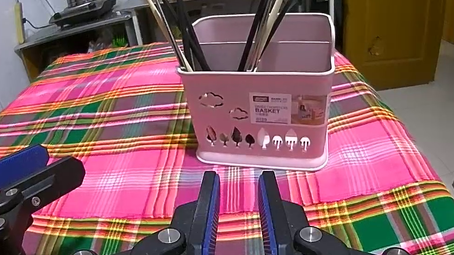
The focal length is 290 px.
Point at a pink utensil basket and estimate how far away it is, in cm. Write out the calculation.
Position in the image: (265, 117)
Opposite edges: (184, 91), (330, 91)
Size in the image = 330 - 184 = 146 px
Physical size ≈ 13.6 cm
Depth = focal length * physical size / size in the image = 290 * 13.6 / 146 = 27.0 cm
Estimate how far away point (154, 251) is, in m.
0.07
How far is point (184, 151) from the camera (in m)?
0.33
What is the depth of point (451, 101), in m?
1.55
